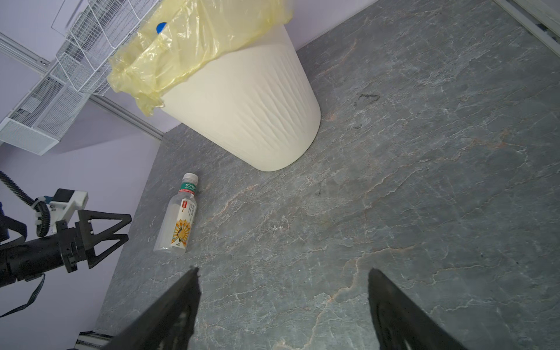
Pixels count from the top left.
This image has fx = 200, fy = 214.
Is the white-capped bottle less broad than 200 millimeters?
(A) Yes
(B) No
(A)
Which way, up or down in the image, would the white-capped bottle have to slide to end up at the white cap at (x=189, y=178)?
(A) down
(B) up
(B)
Must the white-capped bottle go left or right to be in the horizontal centre of the picture?
(A) right
(B) left
(A)
